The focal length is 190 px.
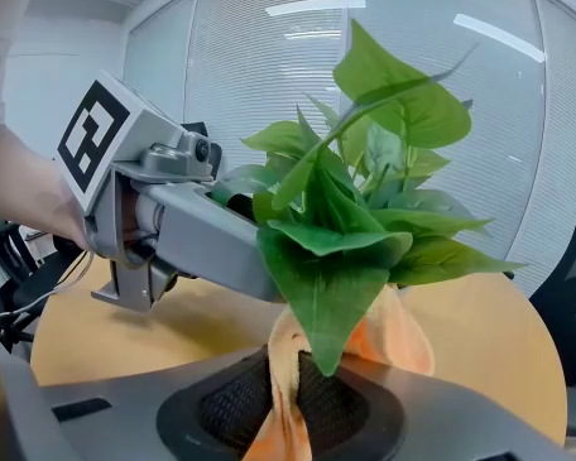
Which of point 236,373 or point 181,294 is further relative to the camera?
point 181,294

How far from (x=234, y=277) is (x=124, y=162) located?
0.097 m

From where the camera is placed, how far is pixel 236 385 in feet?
0.212

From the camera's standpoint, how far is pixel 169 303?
0.207m

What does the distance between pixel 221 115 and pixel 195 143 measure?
1.226 metres

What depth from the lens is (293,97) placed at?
36.67 inches

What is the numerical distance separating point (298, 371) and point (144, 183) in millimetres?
138

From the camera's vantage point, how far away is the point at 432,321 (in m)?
0.212

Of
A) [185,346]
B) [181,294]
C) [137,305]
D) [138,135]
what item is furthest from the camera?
[181,294]

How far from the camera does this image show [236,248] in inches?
3.47

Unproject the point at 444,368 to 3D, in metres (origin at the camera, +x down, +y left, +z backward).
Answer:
(0.146, -0.174, -0.144)

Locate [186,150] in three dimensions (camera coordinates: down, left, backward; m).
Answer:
(-0.065, 0.081, -0.139)

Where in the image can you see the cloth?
(398, 339)

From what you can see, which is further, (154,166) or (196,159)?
(196,159)

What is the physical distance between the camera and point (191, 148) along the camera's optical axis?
0.142 meters

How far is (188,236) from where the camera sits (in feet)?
0.299

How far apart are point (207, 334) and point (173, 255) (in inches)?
5.01

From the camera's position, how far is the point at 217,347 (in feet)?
0.529
